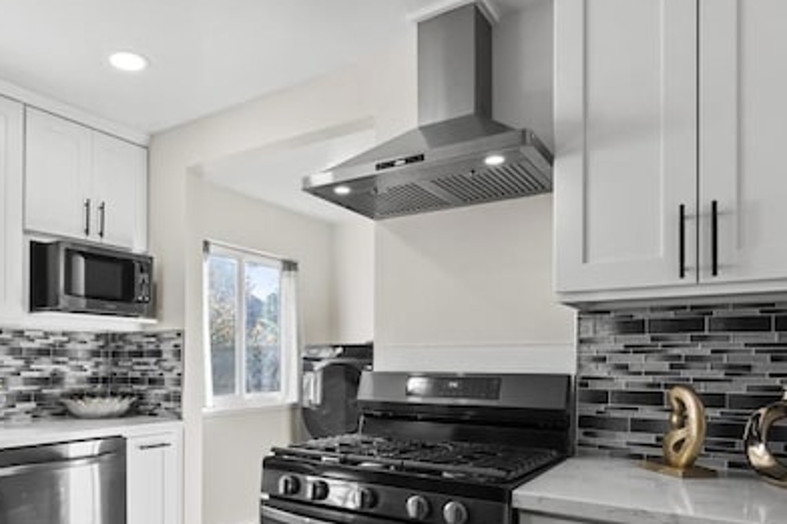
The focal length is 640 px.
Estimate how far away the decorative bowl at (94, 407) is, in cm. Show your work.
Edge pixels: (62, 402), (135, 400)
Real size ~ 37.4 cm
Size in the image = sqrt((135 - 62)**2 + (402 - 400)**2) = 73 px
Distance = focal length * real size / size in the image = 640 * 37.4 / 73 = 327.9 cm
